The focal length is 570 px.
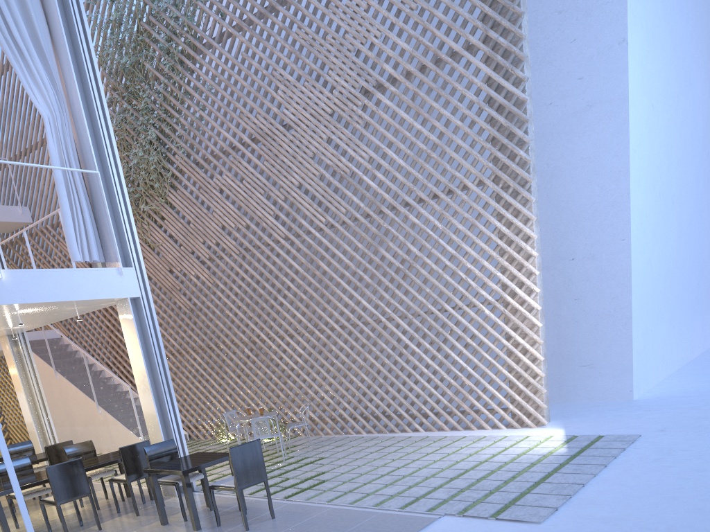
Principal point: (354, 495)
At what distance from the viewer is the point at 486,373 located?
4.16m

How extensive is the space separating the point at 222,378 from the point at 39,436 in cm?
172

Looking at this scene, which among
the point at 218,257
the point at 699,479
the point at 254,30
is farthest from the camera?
the point at 218,257

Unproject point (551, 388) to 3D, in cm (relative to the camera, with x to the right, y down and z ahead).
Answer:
(171, -93, 496)

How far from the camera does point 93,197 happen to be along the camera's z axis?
10.6 feet

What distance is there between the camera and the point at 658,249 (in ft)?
16.1

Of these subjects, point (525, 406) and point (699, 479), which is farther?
point (525, 406)

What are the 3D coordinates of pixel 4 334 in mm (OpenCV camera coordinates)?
(-2758, -1262, 4489)

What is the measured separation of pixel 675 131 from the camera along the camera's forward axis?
5121 mm

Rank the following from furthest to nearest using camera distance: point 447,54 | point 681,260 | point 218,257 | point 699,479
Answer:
point 681,260
point 218,257
point 447,54
point 699,479

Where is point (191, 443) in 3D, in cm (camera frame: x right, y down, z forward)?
(-168, -53, 584)

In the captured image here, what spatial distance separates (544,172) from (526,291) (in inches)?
50.8

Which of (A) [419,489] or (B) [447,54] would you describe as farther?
(B) [447,54]

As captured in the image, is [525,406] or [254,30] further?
[254,30]

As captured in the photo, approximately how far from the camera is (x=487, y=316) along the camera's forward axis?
13.4 ft

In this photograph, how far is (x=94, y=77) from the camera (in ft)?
10.3

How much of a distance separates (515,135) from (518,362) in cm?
143

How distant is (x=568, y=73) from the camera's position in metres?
4.18

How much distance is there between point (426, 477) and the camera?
127 inches

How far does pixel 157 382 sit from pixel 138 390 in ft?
0.45

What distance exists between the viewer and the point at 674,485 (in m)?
2.51

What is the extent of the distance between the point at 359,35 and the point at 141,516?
356 cm

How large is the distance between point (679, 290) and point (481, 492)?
14.3 ft
